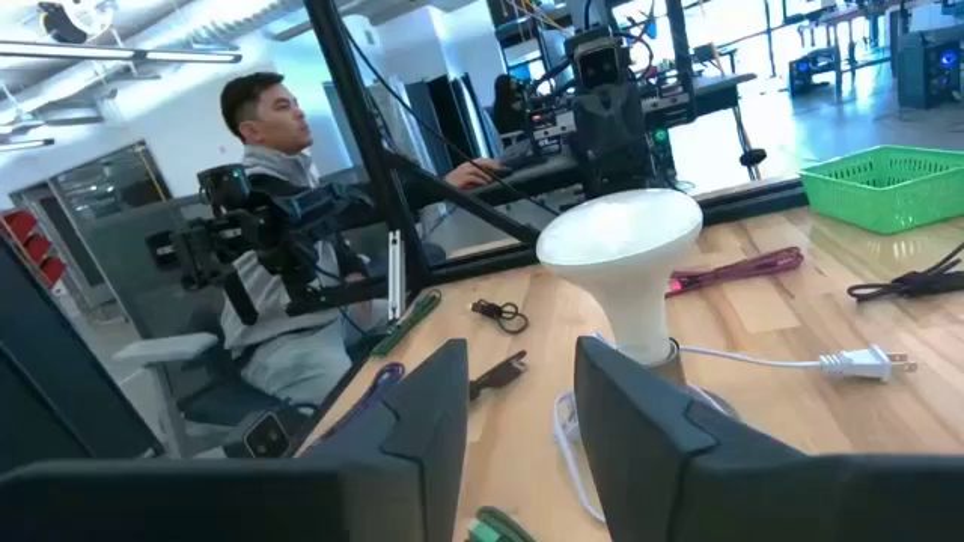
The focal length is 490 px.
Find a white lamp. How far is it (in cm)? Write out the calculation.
Location: (613, 246)
Endpoints: (538, 256), (667, 279)
Apparent size = sqrt((667 - 538)**2 + (279 - 256)**2) = 131 px
Real size ~ 7.1 cm
Distance = focal length * real size / apparent size = 490 * 7.1 / 131 = 26.6 cm
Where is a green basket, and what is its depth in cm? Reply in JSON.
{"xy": [889, 188], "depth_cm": 48.3}
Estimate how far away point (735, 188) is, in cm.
78.6
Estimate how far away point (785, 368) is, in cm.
37.4
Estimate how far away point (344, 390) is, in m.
0.567
